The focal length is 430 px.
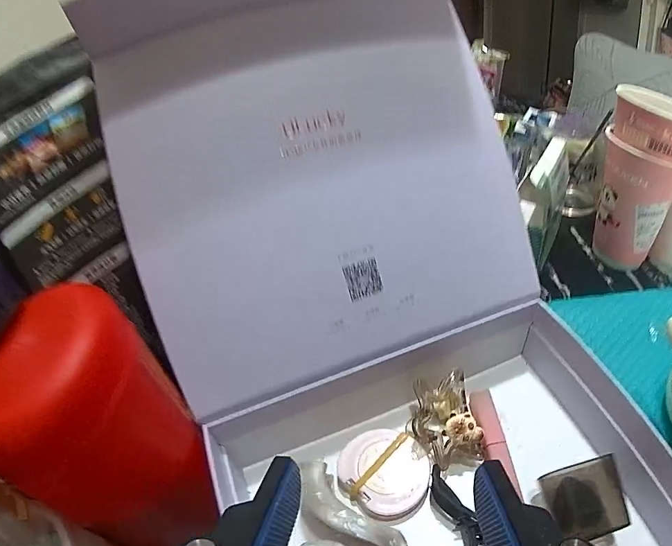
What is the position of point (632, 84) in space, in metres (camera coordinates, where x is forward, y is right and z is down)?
(0.562, 0.493, -0.365)

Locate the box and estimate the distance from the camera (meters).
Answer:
[648,435], 0.170 meters

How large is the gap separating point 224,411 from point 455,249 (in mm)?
157

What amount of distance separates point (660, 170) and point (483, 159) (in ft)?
0.61

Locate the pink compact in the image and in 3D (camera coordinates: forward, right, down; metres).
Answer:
(380,478), at (0.218, 0.024, 0.115)

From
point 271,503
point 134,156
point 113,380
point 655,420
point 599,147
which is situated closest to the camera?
point 271,503

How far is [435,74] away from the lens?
0.23 meters

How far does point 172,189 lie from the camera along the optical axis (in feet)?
0.68

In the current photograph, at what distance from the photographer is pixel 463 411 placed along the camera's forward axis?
0.737ft

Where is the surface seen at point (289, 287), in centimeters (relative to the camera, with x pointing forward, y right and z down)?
(22.0, -2.4, 0.7)

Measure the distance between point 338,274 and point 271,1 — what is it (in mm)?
170

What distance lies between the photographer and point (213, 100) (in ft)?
0.69

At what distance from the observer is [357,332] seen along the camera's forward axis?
227 mm

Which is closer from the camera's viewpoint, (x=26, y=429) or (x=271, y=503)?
(x=271, y=503)

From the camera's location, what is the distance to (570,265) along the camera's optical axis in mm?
373

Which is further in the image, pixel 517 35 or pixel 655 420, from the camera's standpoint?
pixel 517 35

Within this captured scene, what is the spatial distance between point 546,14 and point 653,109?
295.7cm

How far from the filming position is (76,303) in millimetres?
164

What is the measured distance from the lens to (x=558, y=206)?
0.34 meters
